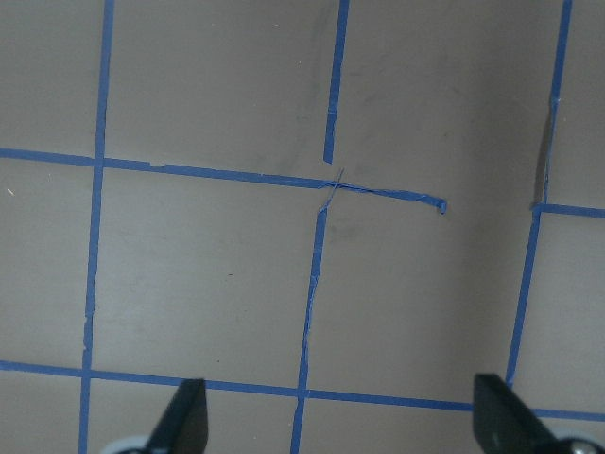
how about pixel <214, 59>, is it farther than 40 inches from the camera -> nope
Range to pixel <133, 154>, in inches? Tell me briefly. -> The depth is 18.5 inches.
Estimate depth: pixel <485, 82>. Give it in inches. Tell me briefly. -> Roughly 18.4 inches from the viewpoint.
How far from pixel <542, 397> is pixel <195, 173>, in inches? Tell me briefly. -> Around 18.6 inches, point to point.
